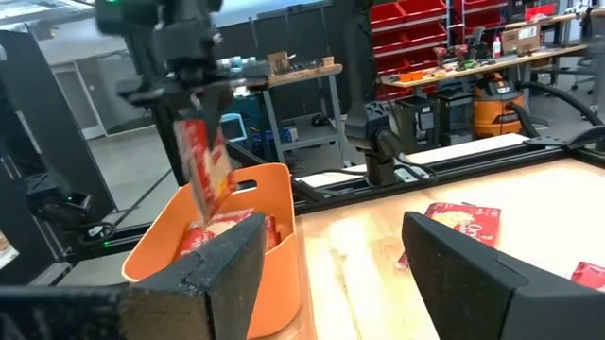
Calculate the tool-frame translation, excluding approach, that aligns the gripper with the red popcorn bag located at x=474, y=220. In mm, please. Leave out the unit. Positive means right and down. [234, 165]
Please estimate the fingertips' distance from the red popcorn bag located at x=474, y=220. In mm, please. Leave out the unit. 408
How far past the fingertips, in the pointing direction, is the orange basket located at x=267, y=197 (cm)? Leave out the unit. 39.1
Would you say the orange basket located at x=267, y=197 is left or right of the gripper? left
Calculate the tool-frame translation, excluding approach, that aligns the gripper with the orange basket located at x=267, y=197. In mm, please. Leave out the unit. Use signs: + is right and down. [-75, 177]
